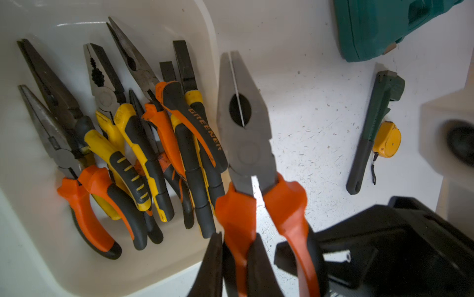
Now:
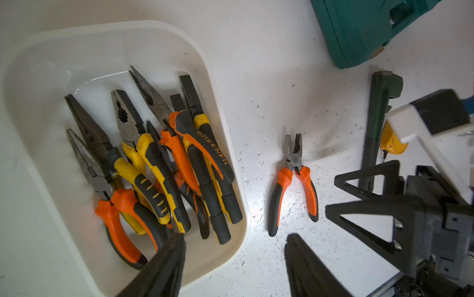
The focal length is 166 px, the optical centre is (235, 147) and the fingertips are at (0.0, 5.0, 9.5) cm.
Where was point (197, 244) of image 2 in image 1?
[180, 234]
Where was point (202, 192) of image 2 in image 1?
[188, 180]
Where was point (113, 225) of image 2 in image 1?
[81, 208]
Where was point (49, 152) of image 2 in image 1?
out of view
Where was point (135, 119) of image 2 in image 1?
[114, 85]
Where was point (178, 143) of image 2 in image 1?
[164, 120]
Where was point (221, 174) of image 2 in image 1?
[213, 161]
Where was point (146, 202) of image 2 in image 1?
[123, 184]
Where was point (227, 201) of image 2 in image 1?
[213, 193]
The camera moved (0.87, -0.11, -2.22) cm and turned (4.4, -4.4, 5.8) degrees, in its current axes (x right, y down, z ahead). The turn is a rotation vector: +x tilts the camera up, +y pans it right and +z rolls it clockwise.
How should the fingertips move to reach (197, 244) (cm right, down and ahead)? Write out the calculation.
Same point in image 1: (180, 234)
Lens distortion: small
Without the rotation = (180, 234) rotated by (-4.4, 4.4, -5.8) degrees = (202, 254)
Parallax in y = 254 - 244 = 10 px
Pixels from centre = 254 - 147 = 107 px
Depth = (focal length * move down - pixels from centre * move ahead) / parallax = (166 * (-0.11) - 107 * (-2.22)) / 10 = (-18.26 - (-237.54)) / 10 = 219.28 / 10 = 21.9 cm
Right of the camera ~ -5.1 cm
Down from the camera ~ 12.0 cm
From the fingertips = (right, down, depth) - fingertips = (-5.1, 12.0, 21.9) - (0.0, 5.0, 9.5) = (-5.1, 7.0, 12.4) cm
Between the fingers? no
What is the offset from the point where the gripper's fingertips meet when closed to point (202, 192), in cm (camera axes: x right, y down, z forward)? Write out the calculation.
Same point in image 1: (188, 180)
Lens distortion: small
Without the rotation = (188, 180) rotated by (-4.4, 4.4, -5.8) degrees = (205, 197)
Parallax in y = 197 - 192 = 5 px, too small to triangulate
Depth ~ 18.9 cm
Right of the camera ~ -3.8 cm
Down from the camera ~ 4.9 cm
From the fingertips = (right, down, depth) - fingertips = (-3.8, 4.9, 18.9) - (0.0, 5.0, 9.5) = (-3.8, -0.1, 9.4) cm
Between the fingers? no
